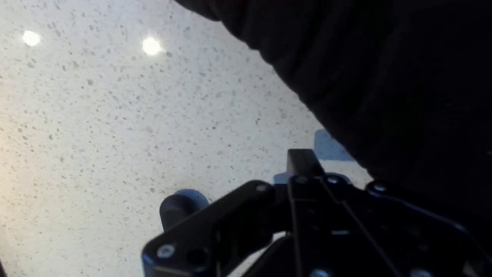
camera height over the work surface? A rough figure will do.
18 cm
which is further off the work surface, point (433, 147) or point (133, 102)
point (433, 147)
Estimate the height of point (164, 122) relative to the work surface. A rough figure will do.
0 cm
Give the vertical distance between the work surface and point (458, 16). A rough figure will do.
4 cm
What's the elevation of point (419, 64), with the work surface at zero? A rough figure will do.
5 cm
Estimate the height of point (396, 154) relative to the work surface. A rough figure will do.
4 cm
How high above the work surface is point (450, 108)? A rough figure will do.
5 cm
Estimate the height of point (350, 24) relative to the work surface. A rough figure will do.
5 cm
